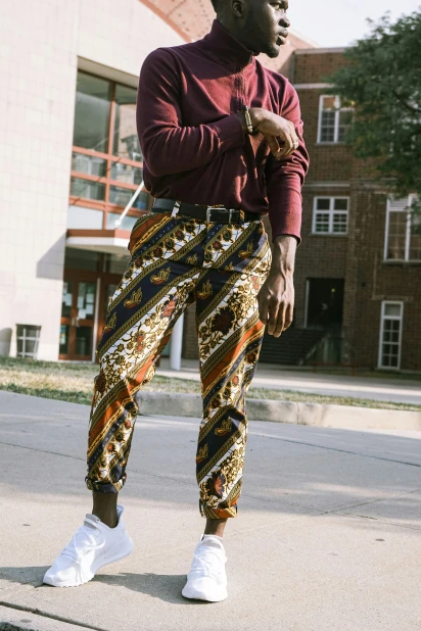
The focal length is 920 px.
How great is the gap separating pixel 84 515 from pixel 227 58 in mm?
1959

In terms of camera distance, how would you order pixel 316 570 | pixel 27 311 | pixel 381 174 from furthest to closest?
pixel 381 174, pixel 27 311, pixel 316 570

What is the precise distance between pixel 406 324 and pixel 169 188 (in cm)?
3029

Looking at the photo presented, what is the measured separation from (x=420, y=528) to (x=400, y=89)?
831 inches

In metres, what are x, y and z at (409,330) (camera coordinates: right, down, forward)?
(7.01, 0.52, 32.59)

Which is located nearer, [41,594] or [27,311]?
[41,594]

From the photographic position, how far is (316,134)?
34.2 meters

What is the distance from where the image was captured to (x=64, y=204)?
73.3 ft

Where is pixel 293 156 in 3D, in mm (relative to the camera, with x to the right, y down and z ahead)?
(297, -567, 3290)

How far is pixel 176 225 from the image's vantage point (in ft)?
10.0

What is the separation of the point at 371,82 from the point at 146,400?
17736 millimetres

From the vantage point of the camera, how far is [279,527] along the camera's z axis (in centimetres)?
401

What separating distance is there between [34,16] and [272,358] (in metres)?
15.1

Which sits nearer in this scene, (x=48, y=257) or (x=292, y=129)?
(x=292, y=129)

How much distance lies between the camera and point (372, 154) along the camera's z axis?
24.9 meters

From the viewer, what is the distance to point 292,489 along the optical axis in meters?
4.95

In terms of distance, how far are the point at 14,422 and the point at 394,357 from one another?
2771 centimetres

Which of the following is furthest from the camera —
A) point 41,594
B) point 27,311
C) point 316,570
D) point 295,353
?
point 295,353

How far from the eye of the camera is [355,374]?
29.1 m

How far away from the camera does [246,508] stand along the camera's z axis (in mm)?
4356

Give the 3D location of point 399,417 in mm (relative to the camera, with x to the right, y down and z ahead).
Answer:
(2143, 1156, 10494)

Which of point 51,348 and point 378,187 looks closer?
point 51,348

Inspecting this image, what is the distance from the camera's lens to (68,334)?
24.2m
